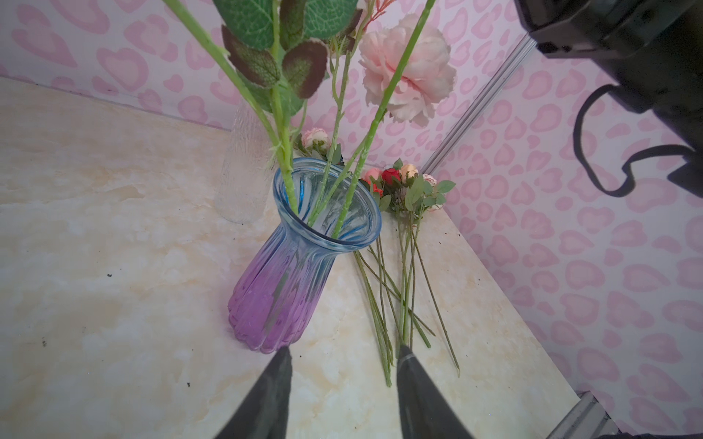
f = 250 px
From the wrist camera's point of view, how high or low is the pale pink flower at (426, 84) relative to the gripper's aim? Answer: up by 3.5 inches
Distance from the end of the fingers to the thin green flower stem at (350, 194), please. Answer: roughly 5.2 inches
Relative to where the hand is now, is the vase at (279, 287) left or right? Answer: left
Relative to where the hand is now, is the pale pink flower at (426, 84) left or right? Answer: right
How far forward until the jaws are level with the vase at (279, 287)? Answer: roughly 5.1 inches
